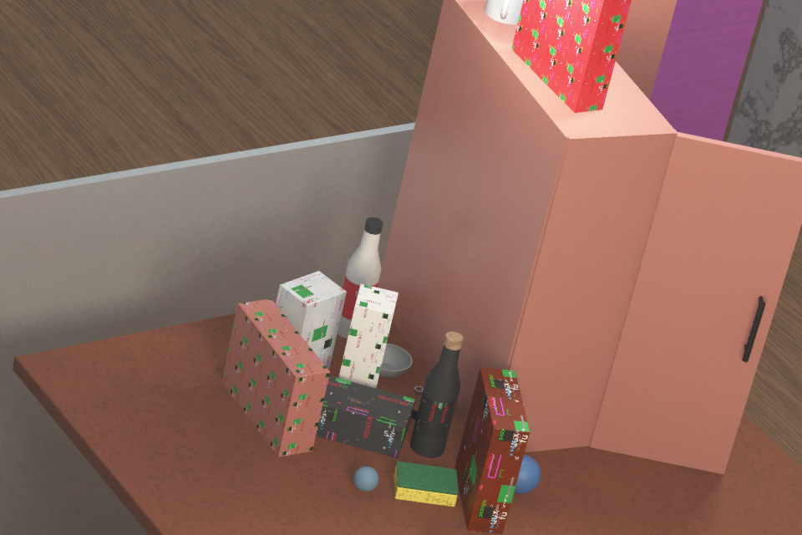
Camera-to-box located at (x=491, y=450) range (centimeters)? Round it. Spell it out. five hundred twenty-two centimetres
Give me the depth of the ball located at (x=366, y=479). Give it in centimeters. Round it. Spell it out. five hundred thirty-two centimetres
Tell me the distance from the camera to the bottle located at (x=361, y=271). Give it in centimeters. Round it. Spell it out. five hundred sixty-four centimetres
Quick sanity check: the point at (x=372, y=349) more than 1000 centimetres out from the camera? Write 1 for yes and 0 for no. 0
